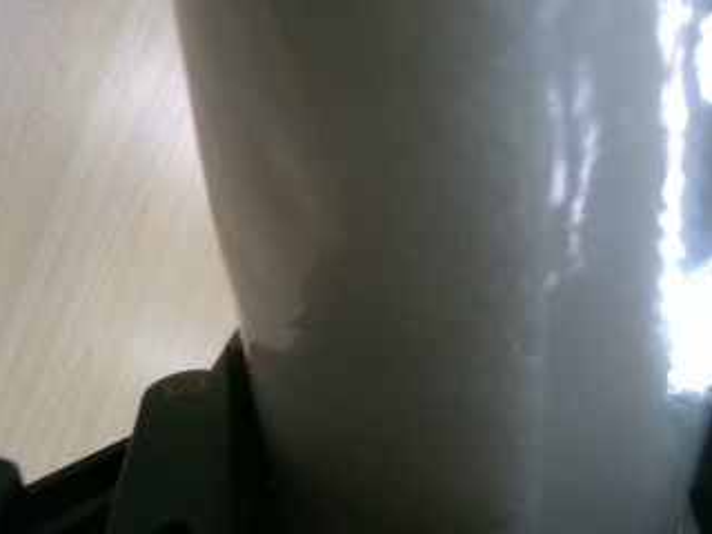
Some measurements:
From the look of it, the spot at pixel x=47, y=56 is 17.7cm from the camera.
Relative to the camera, the spot at pixel x=199, y=332 sits at a depth of 42.1cm.
In this photo, of the spot at pixel x=47, y=172 and the spot at pixel x=147, y=281, the one closer to the camera is the spot at pixel x=47, y=172.
In the depth comparison of the spot at pixel x=170, y=172 and the spot at pixel x=50, y=176, the closer one is the spot at pixel x=50, y=176.
